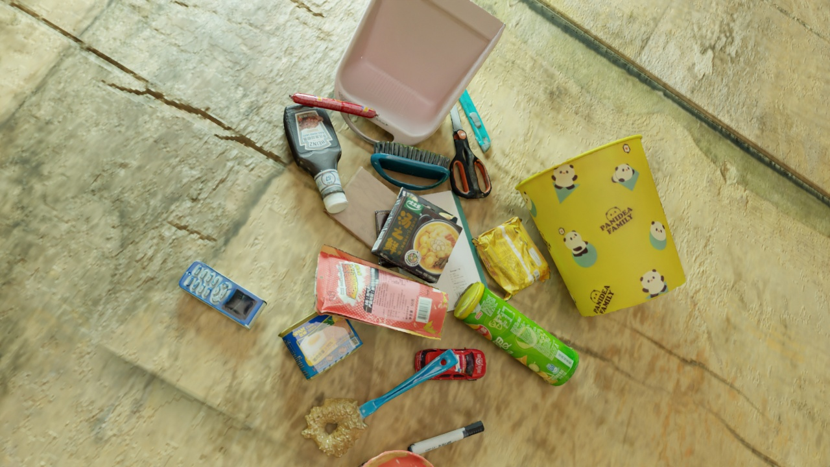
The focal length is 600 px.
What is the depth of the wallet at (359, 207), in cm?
99.5
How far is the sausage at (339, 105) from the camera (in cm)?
99.7
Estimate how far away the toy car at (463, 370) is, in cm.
95.6
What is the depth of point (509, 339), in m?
0.949
